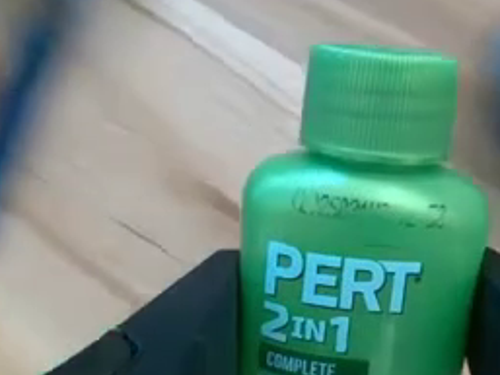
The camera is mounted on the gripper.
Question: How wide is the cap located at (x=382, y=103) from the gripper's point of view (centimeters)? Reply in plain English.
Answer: To fit around the cap located at (x=382, y=103), the fingers should spread 2.1 cm.

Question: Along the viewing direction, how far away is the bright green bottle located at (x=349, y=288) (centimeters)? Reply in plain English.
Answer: From where the picture was taken, the bright green bottle located at (x=349, y=288) is about 8.4 cm away.

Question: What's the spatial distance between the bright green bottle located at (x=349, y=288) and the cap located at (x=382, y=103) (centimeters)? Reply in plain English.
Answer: Between the bright green bottle located at (x=349, y=288) and the cap located at (x=382, y=103), the distance is 2.5 cm.

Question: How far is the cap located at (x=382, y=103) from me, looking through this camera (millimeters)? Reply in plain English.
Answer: The cap located at (x=382, y=103) lies at roughly 84 mm from the camera.

